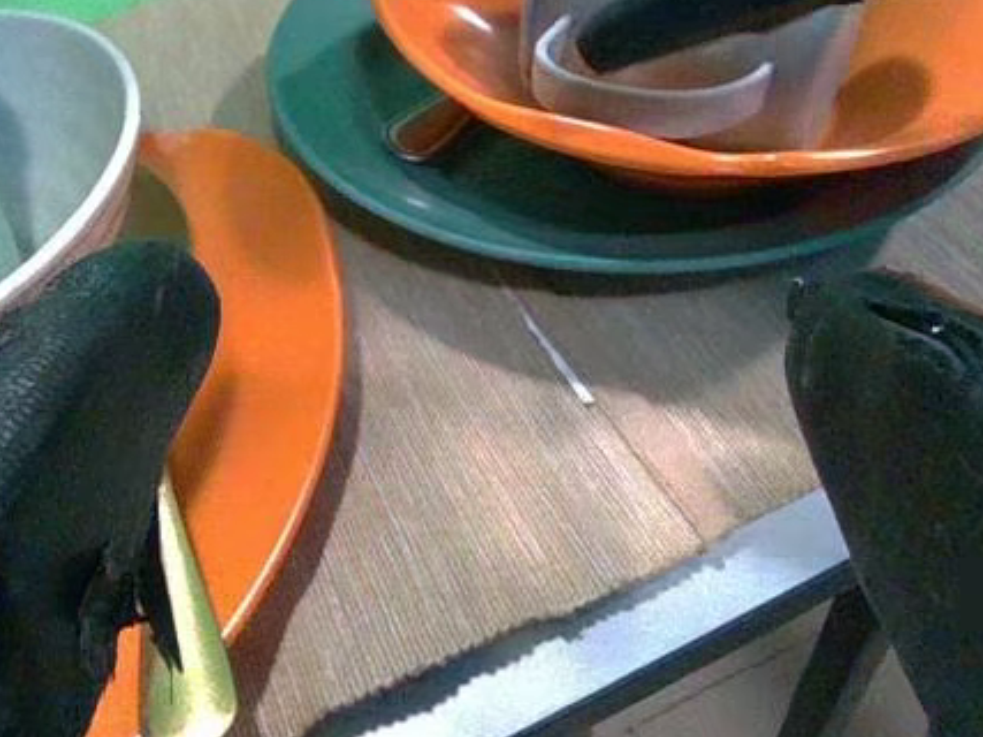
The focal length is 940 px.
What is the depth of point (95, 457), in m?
0.072
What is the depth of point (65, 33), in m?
0.267
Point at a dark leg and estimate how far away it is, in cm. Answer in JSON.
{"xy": [850, 650], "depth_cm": 46.8}
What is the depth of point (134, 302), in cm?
8.1
